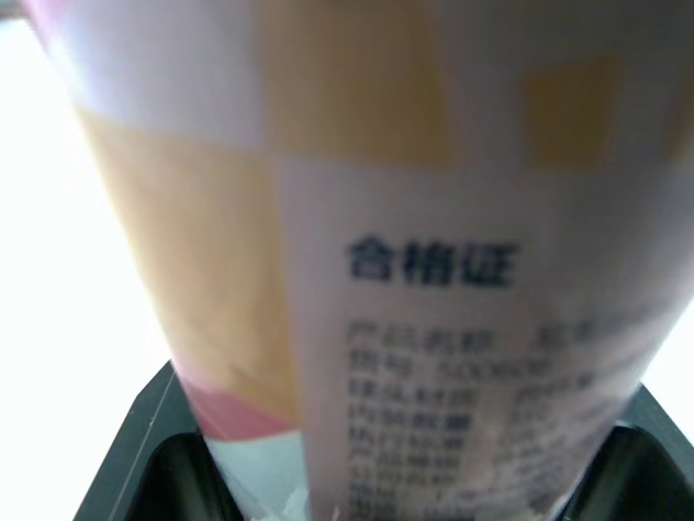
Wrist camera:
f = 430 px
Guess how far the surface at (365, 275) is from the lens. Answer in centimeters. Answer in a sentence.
The surface at (365, 275) is at a depth of 4.9 centimeters.

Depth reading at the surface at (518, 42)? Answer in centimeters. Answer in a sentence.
From the viewpoint of this photo, the surface at (518, 42) is 3.9 centimeters away.

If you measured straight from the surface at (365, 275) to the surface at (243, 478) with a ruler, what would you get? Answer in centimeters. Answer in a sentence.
The distance from the surface at (365, 275) to the surface at (243, 478) is 3.9 centimeters.

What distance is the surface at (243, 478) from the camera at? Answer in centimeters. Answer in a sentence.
The distance from the camera to the surface at (243, 478) is 6.5 centimeters.

